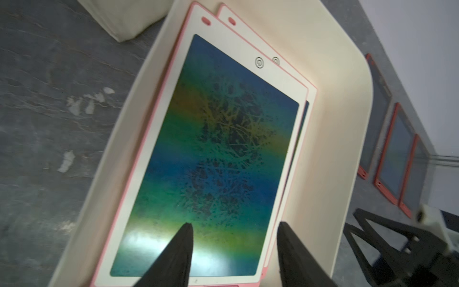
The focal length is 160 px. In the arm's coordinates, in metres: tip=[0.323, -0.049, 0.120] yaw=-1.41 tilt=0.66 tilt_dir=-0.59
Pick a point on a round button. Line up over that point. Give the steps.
Round button: pixel (259, 62)
Going straight down, the gripper lands at: (193, 191)
Offset right in the picture ≈ 0.085 m
Offset up in the picture ≈ 0.144 m
Picture right, in the arm's axes = (cos(yaw), sin(yaw)) = (cos(-1.41), sin(-1.41)) = (0.160, -0.987)
Picture up, in the arm's axes = (-sin(yaw), cos(yaw)) = (0.987, 0.160)
Move = offset right × picture right + offset up × picture up = 0.085 × (0.160, -0.987) + 0.144 × (0.987, 0.160) = (0.156, -0.061) m
Target = tip + move = (0.323, -0.049) + (0.156, -0.061) = (0.479, -0.110) m
Distance to move = √(0.156² + (-0.061)²) = 0.168 m
Lined up to begin with (within 0.02 m)? 0.168 ≥ 0.02, so no
